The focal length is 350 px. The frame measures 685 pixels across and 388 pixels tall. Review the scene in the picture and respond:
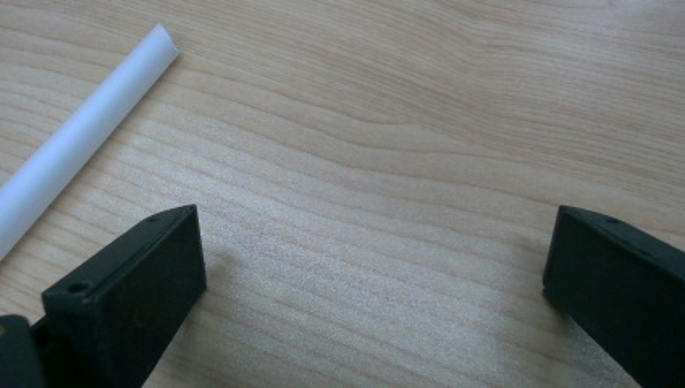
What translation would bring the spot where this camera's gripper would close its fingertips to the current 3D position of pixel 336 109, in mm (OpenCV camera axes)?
(-11, -35, 8)

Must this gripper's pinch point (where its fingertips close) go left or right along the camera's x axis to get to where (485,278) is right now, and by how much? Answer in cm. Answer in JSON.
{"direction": "right", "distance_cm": 3.0}

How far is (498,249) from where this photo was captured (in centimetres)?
9.9

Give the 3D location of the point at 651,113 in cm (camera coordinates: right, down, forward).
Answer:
(10.5, -2.7, 11.8)

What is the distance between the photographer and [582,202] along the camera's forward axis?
105 millimetres

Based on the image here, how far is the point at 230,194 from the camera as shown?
10.7 centimetres

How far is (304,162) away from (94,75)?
8.8 centimetres

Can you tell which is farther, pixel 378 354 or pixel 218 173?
pixel 218 173

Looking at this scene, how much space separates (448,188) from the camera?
107 millimetres

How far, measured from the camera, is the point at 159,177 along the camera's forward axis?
110 millimetres

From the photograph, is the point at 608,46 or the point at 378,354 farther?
the point at 608,46

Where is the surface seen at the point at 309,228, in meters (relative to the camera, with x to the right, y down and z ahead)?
(-0.009, 0.010, 0.102)

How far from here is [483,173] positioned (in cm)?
10.9

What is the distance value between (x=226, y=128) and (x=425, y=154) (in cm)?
6.6

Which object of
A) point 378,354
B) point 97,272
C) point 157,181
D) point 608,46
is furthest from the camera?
point 608,46

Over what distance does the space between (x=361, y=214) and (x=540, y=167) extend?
59 mm

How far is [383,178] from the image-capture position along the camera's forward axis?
0.357 feet

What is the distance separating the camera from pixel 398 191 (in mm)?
107

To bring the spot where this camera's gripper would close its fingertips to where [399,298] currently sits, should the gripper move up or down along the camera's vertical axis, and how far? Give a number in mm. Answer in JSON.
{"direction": "down", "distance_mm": 21}

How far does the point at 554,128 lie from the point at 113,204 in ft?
0.468

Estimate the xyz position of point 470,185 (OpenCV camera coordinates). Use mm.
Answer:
(39, -3, 107)

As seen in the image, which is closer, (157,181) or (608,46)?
(157,181)

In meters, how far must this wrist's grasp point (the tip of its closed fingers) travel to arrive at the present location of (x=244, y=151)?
0.045

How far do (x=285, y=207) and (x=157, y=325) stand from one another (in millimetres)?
48

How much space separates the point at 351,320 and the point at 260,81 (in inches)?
3.43

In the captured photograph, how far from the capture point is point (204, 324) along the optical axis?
0.299 feet

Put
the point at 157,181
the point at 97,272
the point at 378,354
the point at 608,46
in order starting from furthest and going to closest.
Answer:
the point at 608,46 > the point at 157,181 > the point at 378,354 > the point at 97,272
